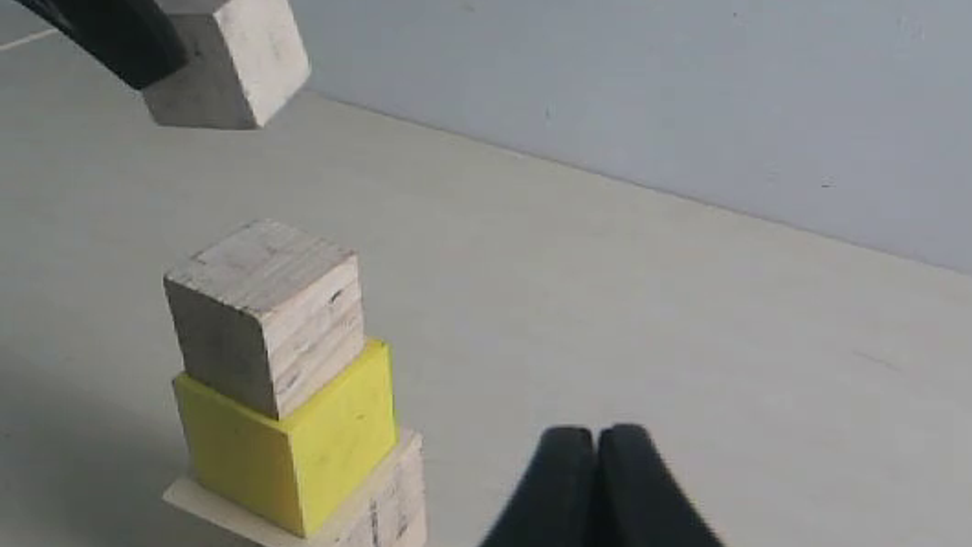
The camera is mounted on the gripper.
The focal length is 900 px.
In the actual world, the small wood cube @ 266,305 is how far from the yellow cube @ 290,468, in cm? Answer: 7.0 cm.
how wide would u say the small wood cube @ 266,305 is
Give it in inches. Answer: 3.0 in.
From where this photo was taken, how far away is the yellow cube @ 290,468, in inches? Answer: 13.7 in.
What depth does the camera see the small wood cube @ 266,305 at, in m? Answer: 0.322 m.
